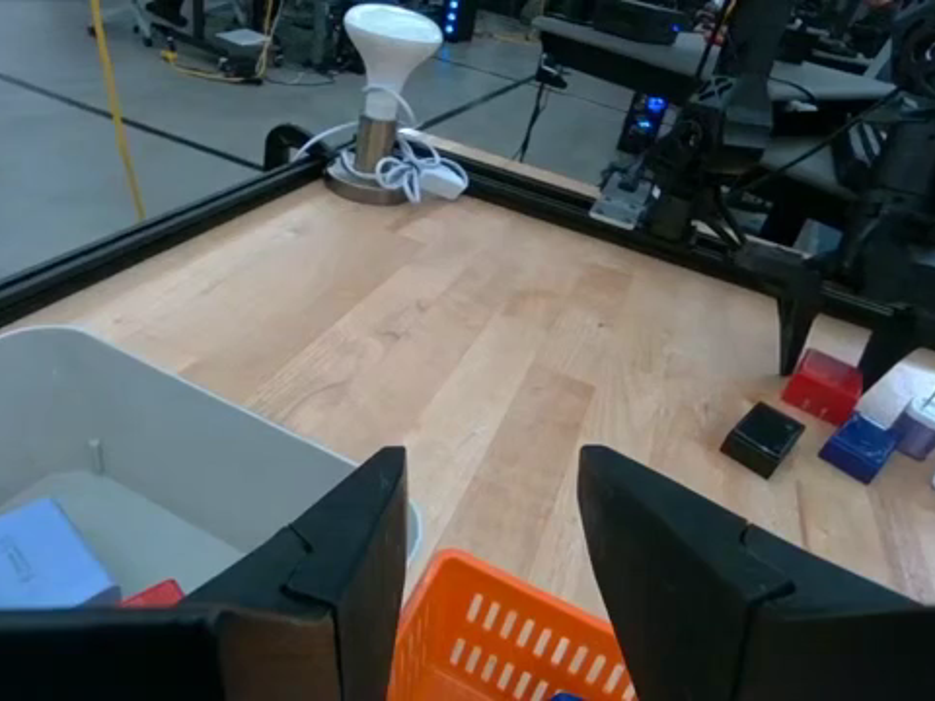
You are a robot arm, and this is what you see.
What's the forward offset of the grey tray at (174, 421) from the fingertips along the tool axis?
Around 14.7 cm forward.
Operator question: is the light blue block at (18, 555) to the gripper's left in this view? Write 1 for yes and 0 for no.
1
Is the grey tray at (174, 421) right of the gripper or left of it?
Looks like left.
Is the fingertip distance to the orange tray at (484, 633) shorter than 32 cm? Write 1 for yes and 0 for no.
1
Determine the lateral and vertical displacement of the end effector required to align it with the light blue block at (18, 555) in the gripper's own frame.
It's 16.8 cm left and 9.7 cm down in the gripper's frame.
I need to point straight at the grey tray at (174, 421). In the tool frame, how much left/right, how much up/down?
The sideways and vertical offset from the gripper's axis to the grey tray at (174, 421) is 12.1 cm left and 6.2 cm down.
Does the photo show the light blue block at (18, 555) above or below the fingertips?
In the photo, the light blue block at (18, 555) is below the fingertips.
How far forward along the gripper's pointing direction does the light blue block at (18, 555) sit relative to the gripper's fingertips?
10.1 cm or so.
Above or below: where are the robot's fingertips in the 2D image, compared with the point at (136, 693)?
The robot's fingertips appear above the point at (136, 693) in the 2D image.
